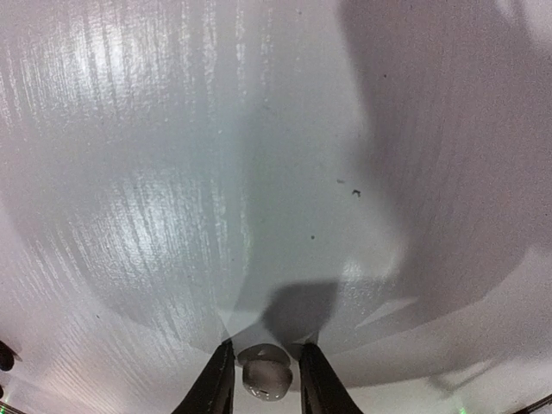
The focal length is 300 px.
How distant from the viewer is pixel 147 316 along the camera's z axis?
0.08 metres

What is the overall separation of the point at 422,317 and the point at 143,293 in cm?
8.6

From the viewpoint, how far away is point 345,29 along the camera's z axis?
4.4cm

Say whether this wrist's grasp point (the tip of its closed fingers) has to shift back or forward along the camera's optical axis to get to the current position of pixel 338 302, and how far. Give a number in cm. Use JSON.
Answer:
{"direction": "back", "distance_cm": 1.7}

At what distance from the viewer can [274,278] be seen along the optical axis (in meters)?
0.07

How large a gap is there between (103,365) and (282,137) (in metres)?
0.12

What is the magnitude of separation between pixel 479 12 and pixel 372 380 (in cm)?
12.8

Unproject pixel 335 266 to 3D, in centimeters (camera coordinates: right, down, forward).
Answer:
(1.6, 1.4, 7.0)

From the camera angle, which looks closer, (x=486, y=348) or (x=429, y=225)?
(x=429, y=225)

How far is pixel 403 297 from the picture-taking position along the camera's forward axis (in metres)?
0.08

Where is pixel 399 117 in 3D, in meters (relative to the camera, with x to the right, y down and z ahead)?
(0.025, -0.017, 0.051)

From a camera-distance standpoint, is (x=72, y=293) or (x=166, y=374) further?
(x=166, y=374)

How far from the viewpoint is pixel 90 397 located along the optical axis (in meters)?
0.13

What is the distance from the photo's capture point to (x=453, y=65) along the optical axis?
0.147 ft

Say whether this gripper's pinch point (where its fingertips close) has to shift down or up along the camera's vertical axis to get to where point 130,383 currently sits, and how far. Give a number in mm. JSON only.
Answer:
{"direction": "down", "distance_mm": 30}

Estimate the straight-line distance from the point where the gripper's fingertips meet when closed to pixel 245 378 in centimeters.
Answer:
1.1

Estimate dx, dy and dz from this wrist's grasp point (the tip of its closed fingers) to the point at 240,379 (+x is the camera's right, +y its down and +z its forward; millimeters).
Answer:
(-11, 14, 6)

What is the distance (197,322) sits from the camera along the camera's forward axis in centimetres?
8.2

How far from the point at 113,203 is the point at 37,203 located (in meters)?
0.03

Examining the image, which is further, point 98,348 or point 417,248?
point 98,348

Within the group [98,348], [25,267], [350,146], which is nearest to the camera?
[350,146]

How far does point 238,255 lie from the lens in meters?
0.07

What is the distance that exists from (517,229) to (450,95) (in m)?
0.05

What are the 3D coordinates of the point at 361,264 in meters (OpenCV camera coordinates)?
(0.023, 0.014, 0.070)

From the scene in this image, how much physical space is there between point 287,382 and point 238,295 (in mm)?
41

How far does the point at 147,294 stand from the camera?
7.7 centimetres

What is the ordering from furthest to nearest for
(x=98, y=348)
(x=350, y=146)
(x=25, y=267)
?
(x=98, y=348), (x=25, y=267), (x=350, y=146)
